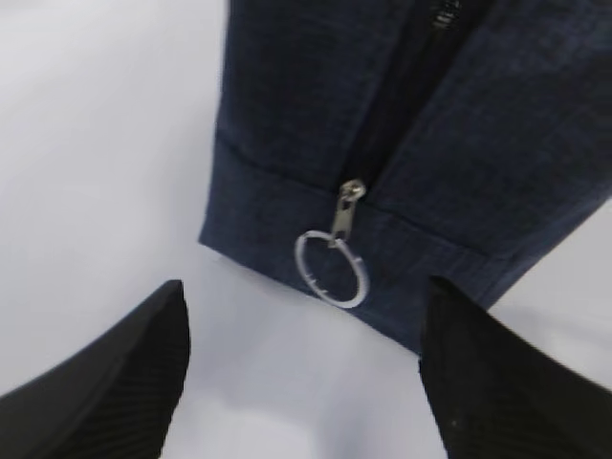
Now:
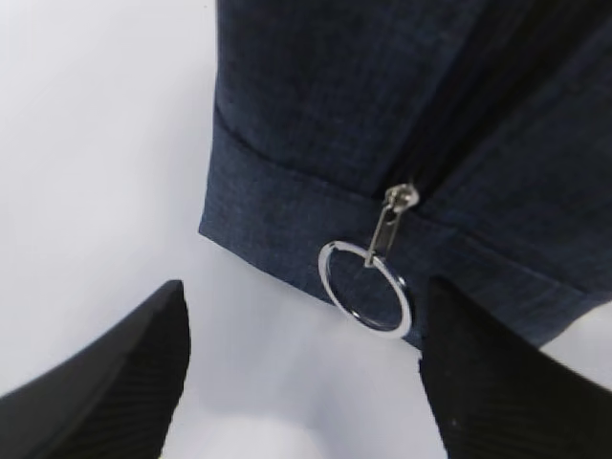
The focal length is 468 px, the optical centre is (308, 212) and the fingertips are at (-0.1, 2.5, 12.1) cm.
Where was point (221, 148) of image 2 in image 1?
[223, 161]
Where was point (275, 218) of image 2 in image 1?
[262, 216]
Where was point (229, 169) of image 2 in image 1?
[228, 178]
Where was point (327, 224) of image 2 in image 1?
[300, 216]
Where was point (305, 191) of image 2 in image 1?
[284, 190]
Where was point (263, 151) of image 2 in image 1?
[253, 160]
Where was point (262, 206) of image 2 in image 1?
[252, 206]
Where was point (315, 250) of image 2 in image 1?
[292, 241]
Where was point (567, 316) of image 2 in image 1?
[479, 278]
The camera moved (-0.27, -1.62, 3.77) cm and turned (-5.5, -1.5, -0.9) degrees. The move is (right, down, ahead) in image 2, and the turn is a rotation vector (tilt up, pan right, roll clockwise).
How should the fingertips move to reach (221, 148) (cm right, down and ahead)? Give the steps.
Same point in image 1: (223, 161)
Lens distortion: small
Without the rotation = (223, 161) rotated by (5.5, 1.5, 0.9) degrees = (236, 114)
Shift in y = 114 - 148 = -34 px
Pixels from centre = 114 - 212 = -98 px
Depth = (focal length * move down - pixels from centre * move ahead) / shift = (468 * (-1.62) - (-98) * 3.77) / (-34) = (-758.16 - (-369.46)) / (-34) = -388.7 / (-34) = 11.4 cm
Right of the camera = (x - centre x) * depth / focal length = (221 - 308) * 11.4 / 468 = -2.1 cm
Down from the camera = (y - centre y) * depth / focal length = (148 - 212) * 11.4 / 468 = -1.6 cm
From the fingertips = (right, down, depth) - fingertips = (-2.1, -1.6, 11.4) - (-0.1, 2.5, 12.1) = (-2.0, -4.1, -0.7) cm
Between the fingers? no
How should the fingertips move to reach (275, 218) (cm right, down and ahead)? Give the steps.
Same point in image 1: (262, 216)
Lens distortion: small
Without the rotation = (262, 216) rotated by (5.5, 1.5, 0.9) degrees = (274, 170)
Shift in y = 170 - 218 = -48 px
Pixels from centre = 170 - 212 = -42 px
Depth = (focal length * move down - pixels from centre * move ahead) / shift = (468 * (-1.62) - (-42) * 3.77) / (-48) = (-758.16 - (-158.34)) / (-48) = -599.82 / (-48) = 12.5 cm
Right of the camera = (x - centre x) * depth / focal length = (275 - 308) * 12.5 / 468 = -0.9 cm
Down from the camera = (y - centre y) * depth / focal length = (218 - 212) * 12.5 / 468 = 0.2 cm
From the fingertips = (right, down, depth) - fingertips = (-0.9, 0.2, 12.5) - (-0.1, 2.5, 12.1) = (-0.8, -2.3, 0.4) cm
Between the fingers? no
